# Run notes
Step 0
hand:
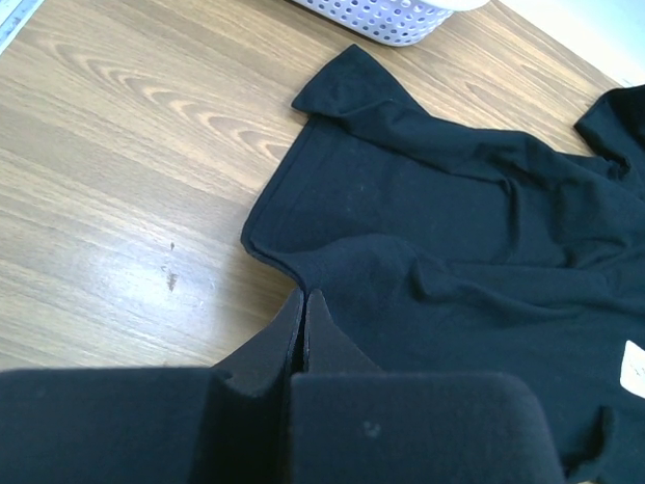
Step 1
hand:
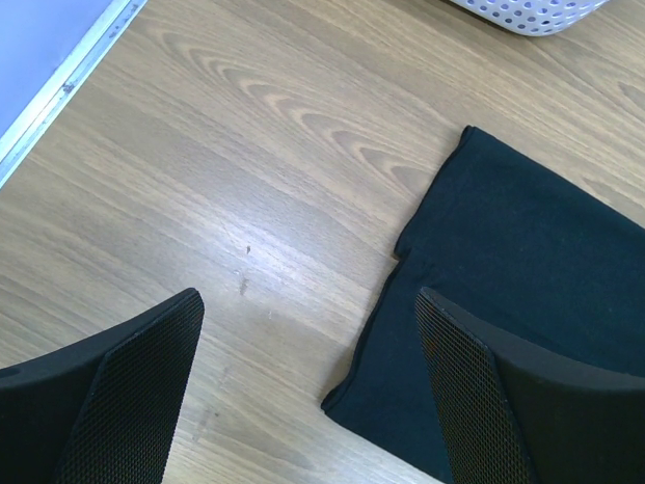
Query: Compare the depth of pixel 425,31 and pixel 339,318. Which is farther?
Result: pixel 425,31
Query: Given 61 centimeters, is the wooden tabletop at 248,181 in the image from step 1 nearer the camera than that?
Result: yes
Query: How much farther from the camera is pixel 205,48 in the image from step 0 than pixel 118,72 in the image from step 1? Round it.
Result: 4 centimeters
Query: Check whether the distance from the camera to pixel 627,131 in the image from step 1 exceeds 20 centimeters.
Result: yes
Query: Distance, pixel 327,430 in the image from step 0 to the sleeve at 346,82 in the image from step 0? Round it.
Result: 37 centimeters
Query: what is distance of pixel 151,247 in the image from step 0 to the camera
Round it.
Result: 29 centimeters
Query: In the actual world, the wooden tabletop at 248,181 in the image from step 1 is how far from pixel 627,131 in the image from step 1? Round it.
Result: 32 centimeters
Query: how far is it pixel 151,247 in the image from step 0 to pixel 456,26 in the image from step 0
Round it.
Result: 39 centimeters
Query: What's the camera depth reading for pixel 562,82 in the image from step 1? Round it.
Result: 34 centimeters
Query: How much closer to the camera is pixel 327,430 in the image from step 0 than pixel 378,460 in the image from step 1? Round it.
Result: 24 centimeters
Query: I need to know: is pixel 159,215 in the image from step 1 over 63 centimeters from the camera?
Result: no
